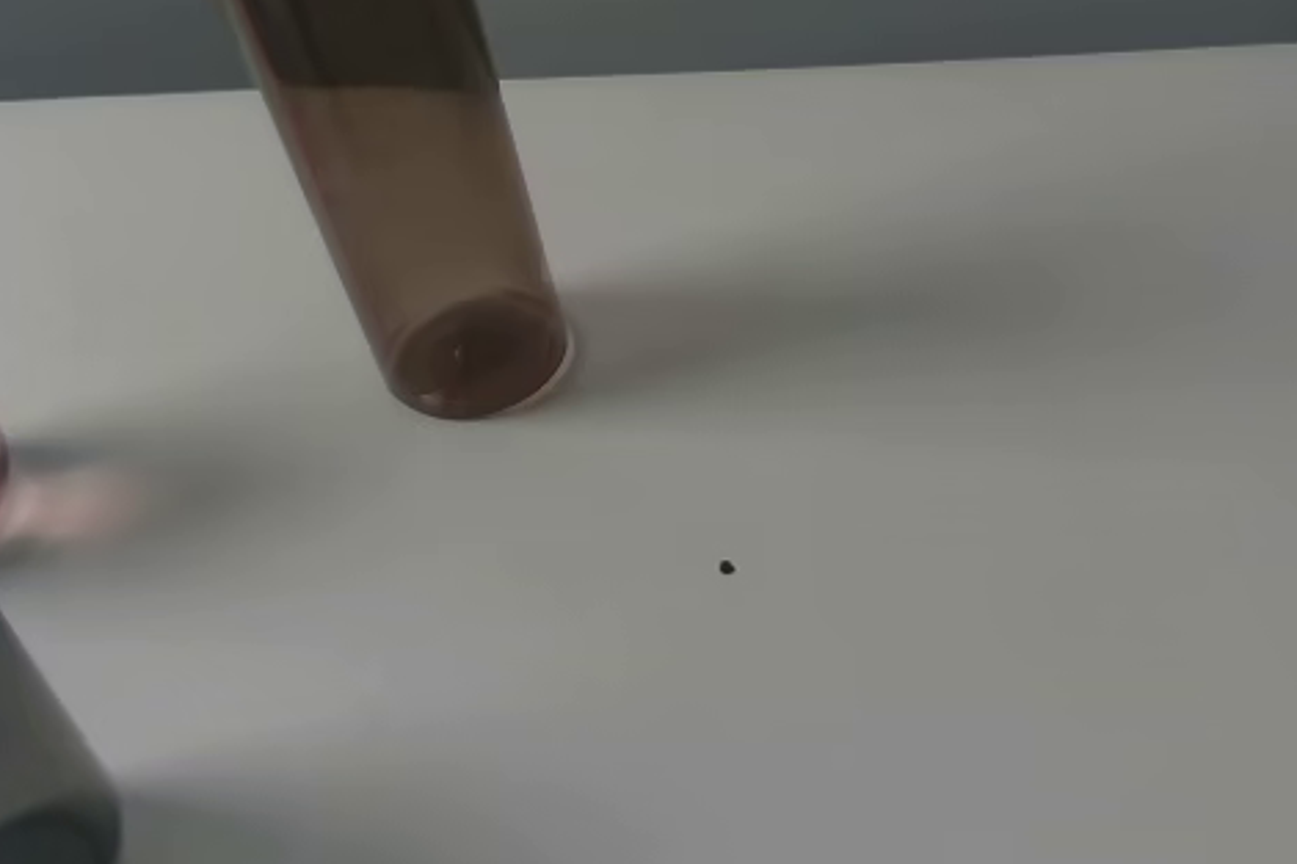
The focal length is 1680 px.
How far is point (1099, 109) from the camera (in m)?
0.653
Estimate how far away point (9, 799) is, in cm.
39.1
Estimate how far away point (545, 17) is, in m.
0.810
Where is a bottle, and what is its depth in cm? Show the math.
Position in the image: (387, 122)
Endpoints: (287, 154), (500, 95)
Apparent span = √((500 - 287)² + (154 - 95)²) = 221 px
True span ≈ 6.2 cm
Depth = focal length × true span / apparent span = 1680 × 6.2 / 221 = 47.1 cm
